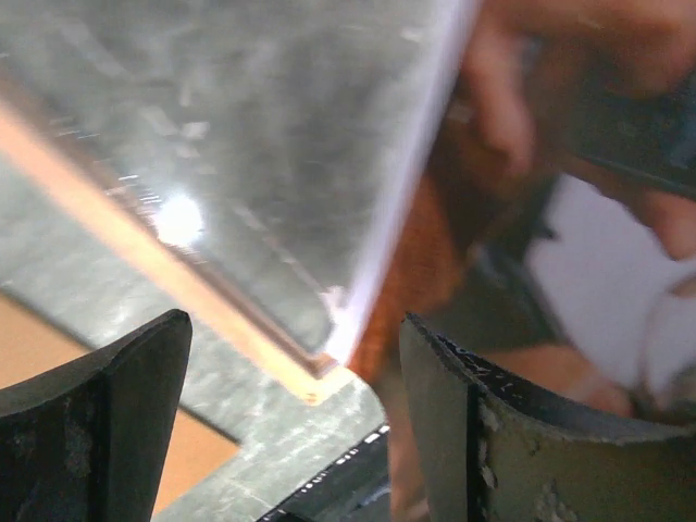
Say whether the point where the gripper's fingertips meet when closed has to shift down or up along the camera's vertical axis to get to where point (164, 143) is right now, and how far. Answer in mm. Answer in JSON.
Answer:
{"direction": "up", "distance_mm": 71}

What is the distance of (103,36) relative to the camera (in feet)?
0.581

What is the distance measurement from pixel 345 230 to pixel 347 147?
0.047 m

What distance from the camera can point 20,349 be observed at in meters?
0.221

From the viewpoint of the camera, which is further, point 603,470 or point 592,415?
point 592,415

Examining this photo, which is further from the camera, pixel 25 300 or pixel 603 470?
pixel 25 300

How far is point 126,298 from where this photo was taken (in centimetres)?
23.2

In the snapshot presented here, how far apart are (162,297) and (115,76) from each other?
10.9 cm

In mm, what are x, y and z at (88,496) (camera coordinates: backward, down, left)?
(-78, 42, 46)

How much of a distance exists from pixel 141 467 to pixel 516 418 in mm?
83

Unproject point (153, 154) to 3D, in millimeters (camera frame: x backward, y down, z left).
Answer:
(-205, -48, 88)

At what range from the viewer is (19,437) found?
0.194ft

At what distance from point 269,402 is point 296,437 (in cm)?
4.5

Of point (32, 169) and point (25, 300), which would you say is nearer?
point (32, 169)

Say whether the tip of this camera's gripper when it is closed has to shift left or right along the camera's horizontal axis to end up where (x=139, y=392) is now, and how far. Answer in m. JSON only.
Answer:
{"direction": "left", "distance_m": 0.029}

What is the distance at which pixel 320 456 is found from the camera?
353 millimetres

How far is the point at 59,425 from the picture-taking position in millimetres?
69

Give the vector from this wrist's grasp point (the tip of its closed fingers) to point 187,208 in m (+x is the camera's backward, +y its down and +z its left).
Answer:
(-0.074, -0.044, 0.060)

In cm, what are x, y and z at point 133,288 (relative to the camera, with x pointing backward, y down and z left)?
(-23.1, 1.4, 10.9)

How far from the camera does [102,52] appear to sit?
179 mm

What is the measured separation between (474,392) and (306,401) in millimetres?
217

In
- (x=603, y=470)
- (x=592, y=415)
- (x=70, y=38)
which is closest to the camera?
(x=603, y=470)

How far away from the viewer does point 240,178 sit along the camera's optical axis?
22.6 cm

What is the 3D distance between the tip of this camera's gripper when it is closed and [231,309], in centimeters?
9.8

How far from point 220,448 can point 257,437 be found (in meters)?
0.027

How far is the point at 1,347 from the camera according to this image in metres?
0.217

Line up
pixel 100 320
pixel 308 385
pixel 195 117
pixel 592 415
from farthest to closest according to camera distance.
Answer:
pixel 308 385
pixel 100 320
pixel 195 117
pixel 592 415
